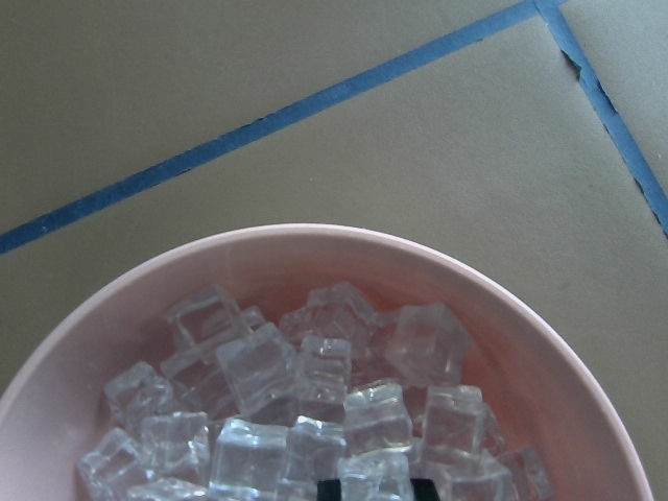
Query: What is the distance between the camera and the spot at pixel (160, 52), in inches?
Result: Around 10.4 in
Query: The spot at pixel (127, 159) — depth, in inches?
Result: Around 10.1 in
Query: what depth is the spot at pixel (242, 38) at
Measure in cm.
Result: Around 26.4 cm
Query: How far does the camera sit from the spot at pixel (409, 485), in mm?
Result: Around 158 mm
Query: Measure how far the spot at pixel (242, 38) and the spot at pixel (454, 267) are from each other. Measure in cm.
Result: Around 18.8 cm
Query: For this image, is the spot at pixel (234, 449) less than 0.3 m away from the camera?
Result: Yep
